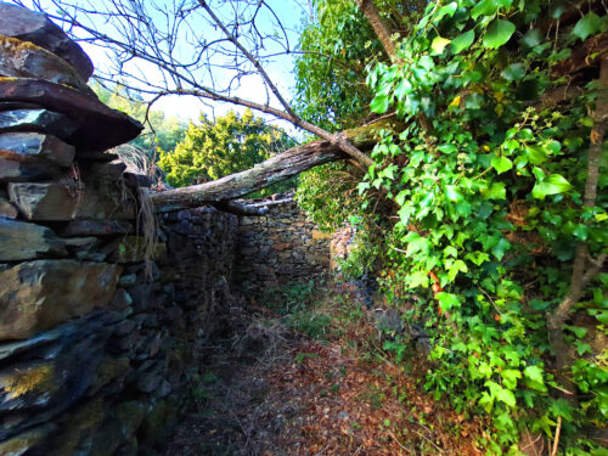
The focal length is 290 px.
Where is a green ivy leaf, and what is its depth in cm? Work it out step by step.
Position in the image: (551, 186)
Edge pixels: (533, 192), (569, 183)
Span in the image = sqrt((569 - 533)^2 + (192 - 183)^2) = 37 px
Physical span ≈ 8.8 cm
Depth = focal length * physical span / span in the image = 290 * 8.8 / 37 = 69.0 cm
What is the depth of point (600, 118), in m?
0.72
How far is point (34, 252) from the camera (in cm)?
75.7
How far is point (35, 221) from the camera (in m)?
0.79
